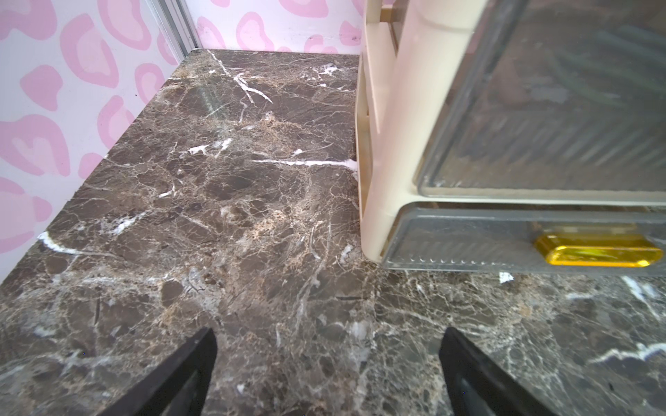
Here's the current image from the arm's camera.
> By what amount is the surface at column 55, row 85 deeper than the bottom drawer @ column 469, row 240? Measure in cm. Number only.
11.4
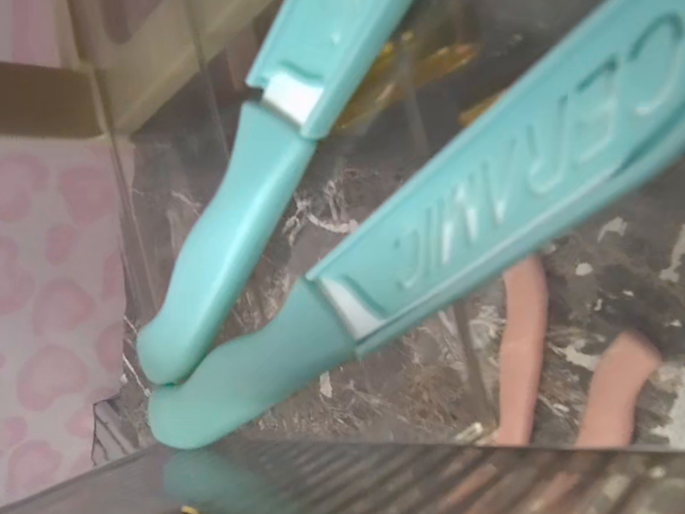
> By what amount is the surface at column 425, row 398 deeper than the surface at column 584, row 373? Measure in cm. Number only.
5.8
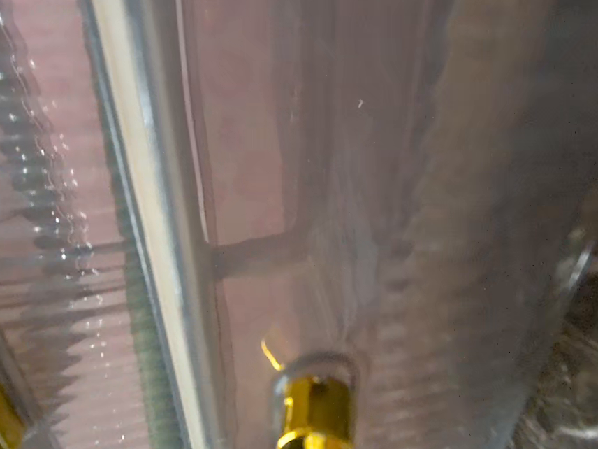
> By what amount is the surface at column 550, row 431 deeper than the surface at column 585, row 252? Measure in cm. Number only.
2.2
